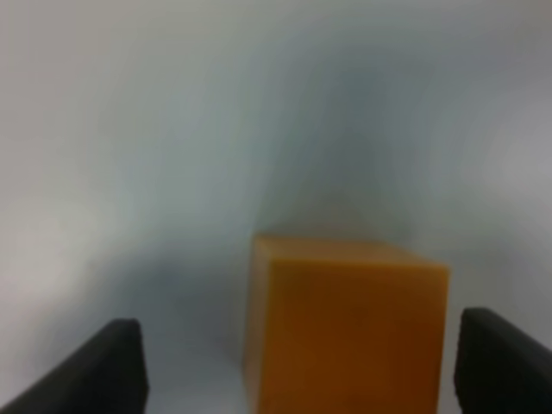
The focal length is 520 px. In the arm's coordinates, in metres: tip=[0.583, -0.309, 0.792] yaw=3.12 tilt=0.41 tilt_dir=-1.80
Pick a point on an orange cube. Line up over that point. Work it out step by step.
Orange cube: pixel (345, 328)
Spot straight below the gripper: (288, 338)
Gap right in the image ≈ 0.011 m
Gap up in the image ≈ 0.003 m
Image right, in the arm's axes = (cos(yaw), sin(yaw)) = (cos(3.12), sin(3.12)) = (-1.000, 0.022)
Image up, in the arm's axes = (-sin(yaw), cos(yaw)) = (-0.022, -1.000)
Move = gap right · image right + gap up · image up = 0.011 · (-1.000, 0.022) + 0.003 · (-0.022, -1.000) = (-0.011, -0.003) m
New position = tip + move = (0.583, -0.309) + (-0.011, -0.003) = (0.572, -0.312) m
Distance to move = √((-0.011)² + (-0.003)²) = 0.011 m
Lined up before moving (within 0.02 m)? 0.011 < 0.02, so yes
